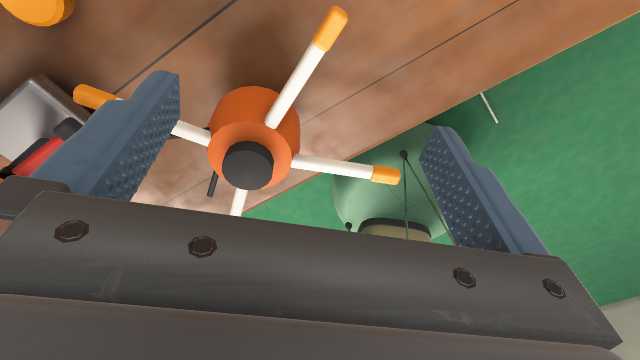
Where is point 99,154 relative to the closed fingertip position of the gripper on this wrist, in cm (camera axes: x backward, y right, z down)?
(6.2, -5.3, 2.0)

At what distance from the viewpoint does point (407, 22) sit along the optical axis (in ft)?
1.064

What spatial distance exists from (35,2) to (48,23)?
0.68 inches

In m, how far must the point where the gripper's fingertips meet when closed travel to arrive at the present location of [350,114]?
0.242

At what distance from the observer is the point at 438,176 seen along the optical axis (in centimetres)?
14.3

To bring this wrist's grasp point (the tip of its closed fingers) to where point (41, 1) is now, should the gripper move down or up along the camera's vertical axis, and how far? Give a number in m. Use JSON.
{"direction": "up", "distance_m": 0.123}

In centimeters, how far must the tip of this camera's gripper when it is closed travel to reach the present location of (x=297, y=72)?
12.3

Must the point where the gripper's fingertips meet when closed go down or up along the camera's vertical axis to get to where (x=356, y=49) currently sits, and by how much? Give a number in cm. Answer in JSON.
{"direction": "up", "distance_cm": 10.4}

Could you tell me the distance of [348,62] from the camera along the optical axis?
0.347 meters

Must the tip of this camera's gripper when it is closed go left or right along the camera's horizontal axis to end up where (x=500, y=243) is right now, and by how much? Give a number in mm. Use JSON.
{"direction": "right", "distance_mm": 58}

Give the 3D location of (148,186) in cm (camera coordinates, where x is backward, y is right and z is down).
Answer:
(-44.2, -22.4, 0.9)

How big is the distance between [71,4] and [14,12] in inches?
1.72

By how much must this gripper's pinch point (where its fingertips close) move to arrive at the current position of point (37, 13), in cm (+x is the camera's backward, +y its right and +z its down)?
(-13.9, -23.8, -11.6)

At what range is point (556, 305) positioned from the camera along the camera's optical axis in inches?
2.64

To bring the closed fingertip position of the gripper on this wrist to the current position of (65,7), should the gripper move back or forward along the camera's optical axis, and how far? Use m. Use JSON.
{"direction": "forward", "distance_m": 0.142}

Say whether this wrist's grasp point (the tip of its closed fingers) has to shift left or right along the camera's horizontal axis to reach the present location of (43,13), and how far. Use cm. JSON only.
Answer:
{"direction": "left", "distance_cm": 23.3}

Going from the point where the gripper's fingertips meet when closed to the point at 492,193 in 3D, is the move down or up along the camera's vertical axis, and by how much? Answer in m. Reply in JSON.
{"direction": "down", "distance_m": 0.031}

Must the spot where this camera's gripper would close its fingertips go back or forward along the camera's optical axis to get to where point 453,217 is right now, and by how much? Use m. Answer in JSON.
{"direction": "back", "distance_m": 0.023}

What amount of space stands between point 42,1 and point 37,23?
22 mm

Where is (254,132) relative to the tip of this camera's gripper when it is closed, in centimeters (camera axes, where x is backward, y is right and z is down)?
(-13.8, -5.2, -1.4)
